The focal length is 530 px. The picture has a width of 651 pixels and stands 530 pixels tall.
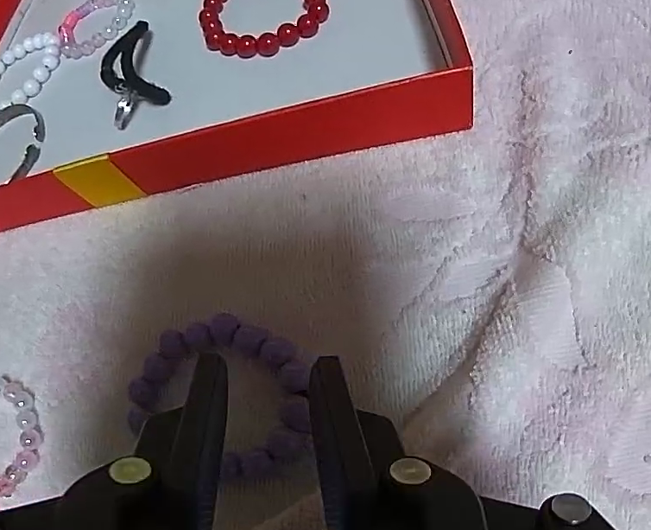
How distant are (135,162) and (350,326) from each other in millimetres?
94

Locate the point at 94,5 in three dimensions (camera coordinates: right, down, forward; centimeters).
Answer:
(-13.6, -15.5, 26.8)

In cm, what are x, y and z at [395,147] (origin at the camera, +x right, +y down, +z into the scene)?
(2.5, -4.1, 18.2)

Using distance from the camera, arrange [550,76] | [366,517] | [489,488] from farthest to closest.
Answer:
1. [550,76]
2. [489,488]
3. [366,517]

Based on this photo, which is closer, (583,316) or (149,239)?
(583,316)

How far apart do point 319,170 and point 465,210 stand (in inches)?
2.09

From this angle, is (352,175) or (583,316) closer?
(583,316)

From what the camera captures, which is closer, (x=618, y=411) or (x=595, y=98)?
(x=618, y=411)

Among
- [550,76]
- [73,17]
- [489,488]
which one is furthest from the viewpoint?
[73,17]

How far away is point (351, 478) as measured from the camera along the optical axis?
81mm

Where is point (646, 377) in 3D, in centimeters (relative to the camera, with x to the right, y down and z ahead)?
(9.2, 3.3, 12.9)

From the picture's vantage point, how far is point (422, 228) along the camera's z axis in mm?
166

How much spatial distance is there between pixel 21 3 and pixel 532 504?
0.415 meters

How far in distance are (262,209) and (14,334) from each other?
0.368 feet

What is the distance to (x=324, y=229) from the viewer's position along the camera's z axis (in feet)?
0.568

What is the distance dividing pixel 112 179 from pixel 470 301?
132 millimetres

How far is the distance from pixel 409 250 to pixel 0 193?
6.25 inches

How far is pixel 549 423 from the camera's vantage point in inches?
5.14

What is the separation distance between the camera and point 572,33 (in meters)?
0.193

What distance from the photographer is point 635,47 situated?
183 millimetres

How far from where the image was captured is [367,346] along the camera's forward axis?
0.501 feet

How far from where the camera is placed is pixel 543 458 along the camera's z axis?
128 millimetres

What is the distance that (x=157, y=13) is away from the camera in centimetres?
24.8
